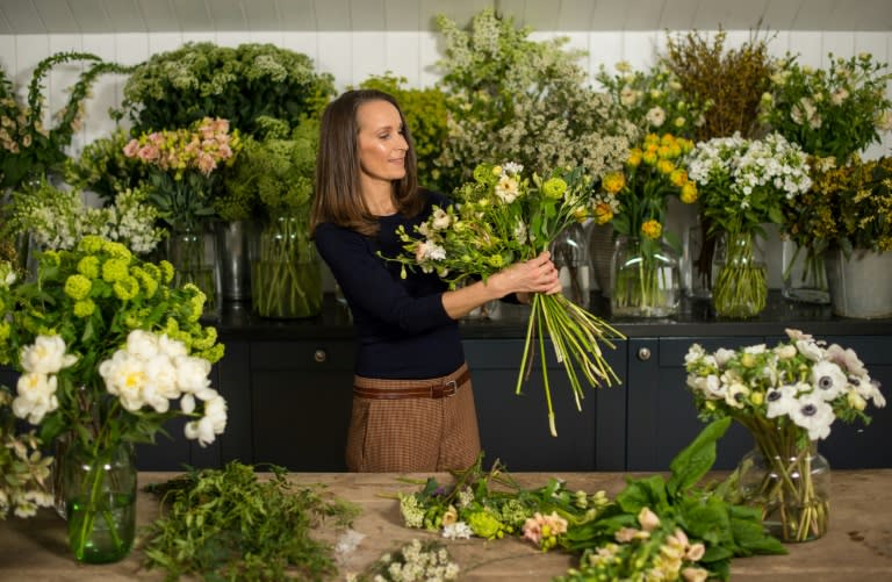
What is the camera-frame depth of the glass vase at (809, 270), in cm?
355.5
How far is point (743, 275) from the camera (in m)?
3.328
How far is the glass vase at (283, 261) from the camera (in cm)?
339.5
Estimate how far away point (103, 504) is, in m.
1.545
